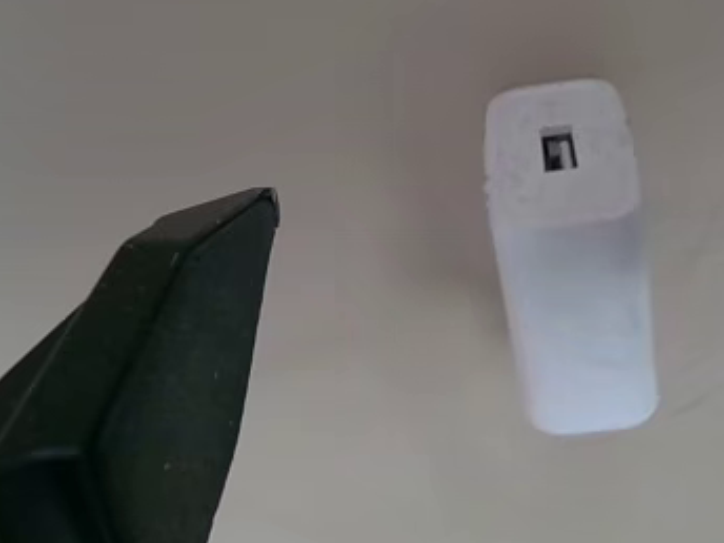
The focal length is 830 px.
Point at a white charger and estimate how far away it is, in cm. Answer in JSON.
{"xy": [569, 255], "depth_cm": 11.3}
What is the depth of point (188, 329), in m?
0.073
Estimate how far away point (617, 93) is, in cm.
11.8
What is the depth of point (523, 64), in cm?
12.5
